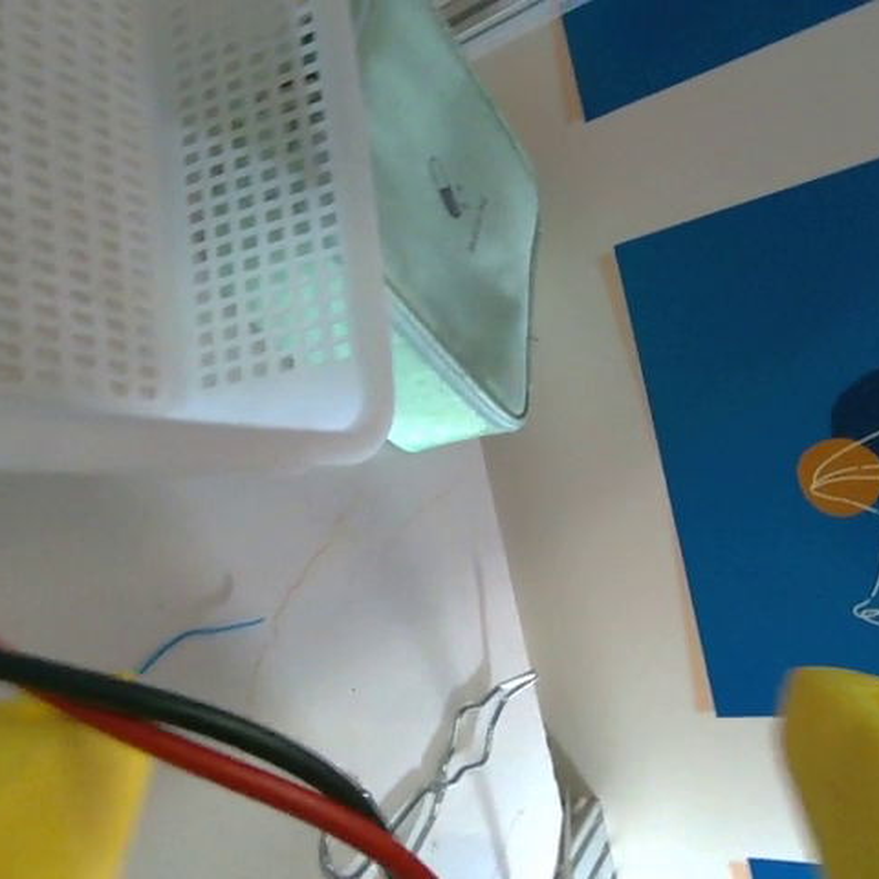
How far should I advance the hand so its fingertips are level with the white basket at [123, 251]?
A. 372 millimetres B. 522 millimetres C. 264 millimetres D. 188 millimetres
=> C
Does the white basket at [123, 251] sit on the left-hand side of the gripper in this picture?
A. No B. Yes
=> B
